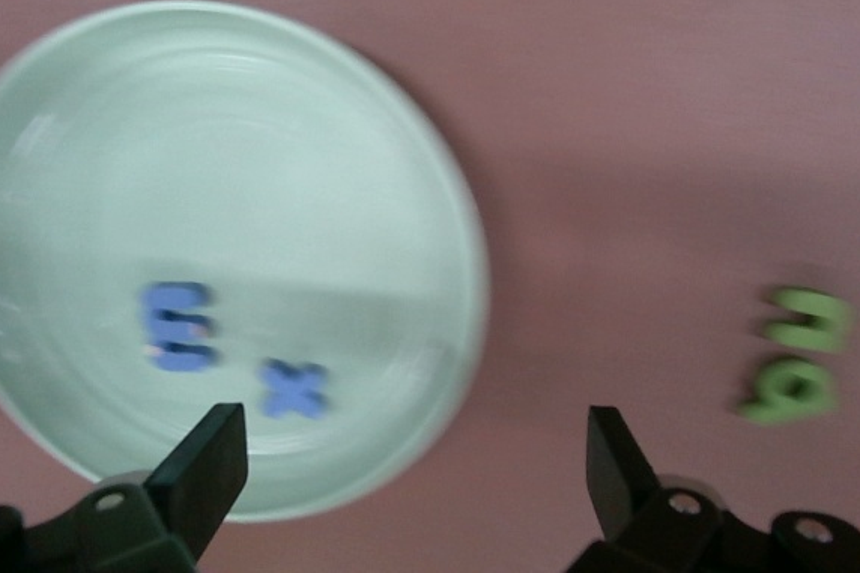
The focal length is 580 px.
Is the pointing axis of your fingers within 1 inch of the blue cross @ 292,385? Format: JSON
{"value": false}
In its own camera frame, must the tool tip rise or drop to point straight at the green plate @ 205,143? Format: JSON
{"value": "up"}
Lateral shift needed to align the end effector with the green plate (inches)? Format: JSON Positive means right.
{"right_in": -3.4}
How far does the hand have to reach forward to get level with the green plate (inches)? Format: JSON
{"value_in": 2.6}
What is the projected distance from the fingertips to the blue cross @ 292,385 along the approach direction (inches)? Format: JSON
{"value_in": 2.9}
